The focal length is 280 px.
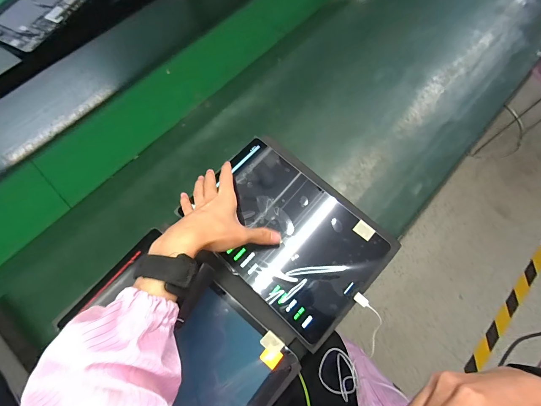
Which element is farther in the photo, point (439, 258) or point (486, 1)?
point (439, 258)

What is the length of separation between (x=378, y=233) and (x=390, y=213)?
0.212ft

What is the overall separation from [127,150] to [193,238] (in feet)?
0.983

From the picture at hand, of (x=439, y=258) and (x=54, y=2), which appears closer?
(x=54, y=2)

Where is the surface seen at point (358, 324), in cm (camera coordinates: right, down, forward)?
(32.7, 45.0, 101.8)

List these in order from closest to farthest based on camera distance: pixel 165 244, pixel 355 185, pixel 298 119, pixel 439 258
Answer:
pixel 165 244
pixel 355 185
pixel 298 119
pixel 439 258

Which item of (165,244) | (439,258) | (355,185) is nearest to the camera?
(165,244)

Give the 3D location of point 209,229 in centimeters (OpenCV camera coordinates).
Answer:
(-6.3, 2.7, 28.2)

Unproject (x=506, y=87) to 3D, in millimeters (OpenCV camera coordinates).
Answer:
(410, -201, 480)

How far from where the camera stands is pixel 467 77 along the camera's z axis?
49.7 centimetres

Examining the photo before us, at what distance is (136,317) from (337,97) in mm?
457

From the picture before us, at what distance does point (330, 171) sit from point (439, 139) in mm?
193

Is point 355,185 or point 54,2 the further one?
point 54,2

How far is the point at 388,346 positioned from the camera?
1011 millimetres

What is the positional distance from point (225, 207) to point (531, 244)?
53.99 inches

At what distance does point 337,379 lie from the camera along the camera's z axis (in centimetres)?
47.6

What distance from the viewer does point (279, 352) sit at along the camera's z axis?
32.8 cm

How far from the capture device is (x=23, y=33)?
55.5 centimetres

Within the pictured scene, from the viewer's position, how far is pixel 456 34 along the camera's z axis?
516mm

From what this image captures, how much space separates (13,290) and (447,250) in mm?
1315

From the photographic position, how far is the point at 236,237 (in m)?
0.306

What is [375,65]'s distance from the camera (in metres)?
0.512

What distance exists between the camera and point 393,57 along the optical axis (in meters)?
0.514
